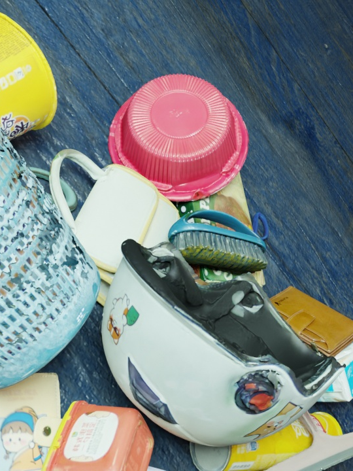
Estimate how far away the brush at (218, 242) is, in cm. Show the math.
Edge pixels: (168, 233), (266, 255)
True span across the view ≈ 12.6 cm
Span in the image = √((266 − 168)² + (255 − 233)²) = 100 px
Focal length ≈ 600 px
Distance from the camera = focal length × true span / span in the image = 600 × 12.6 / 100 = 75.6 cm
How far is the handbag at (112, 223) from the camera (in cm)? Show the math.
Edge pixels: (60, 151), (156, 245)
True span across the view ≈ 15.9 cm
Span in the image = √((156 − 60)² + (245 − 151)²) = 134 px
Distance from the camera = focal length × true span / span in the image = 600 × 15.9 / 134 = 71.2 cm
